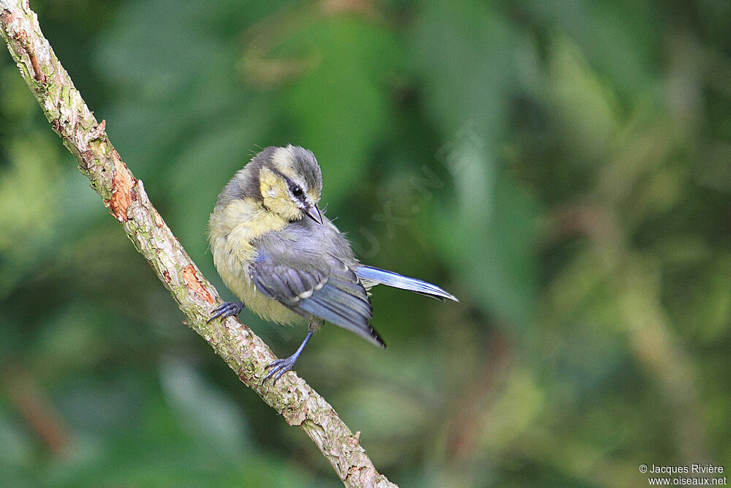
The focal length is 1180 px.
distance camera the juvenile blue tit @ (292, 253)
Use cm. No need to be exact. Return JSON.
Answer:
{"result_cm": 34}
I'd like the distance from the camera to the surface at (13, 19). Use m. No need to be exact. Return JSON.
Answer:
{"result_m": 0.26}
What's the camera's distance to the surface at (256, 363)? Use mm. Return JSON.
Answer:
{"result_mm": 287}
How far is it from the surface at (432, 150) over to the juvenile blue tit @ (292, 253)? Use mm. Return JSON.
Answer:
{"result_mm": 112}
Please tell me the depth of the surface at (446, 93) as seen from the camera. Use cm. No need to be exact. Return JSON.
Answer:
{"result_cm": 43}
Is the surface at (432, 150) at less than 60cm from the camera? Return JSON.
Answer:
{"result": true}
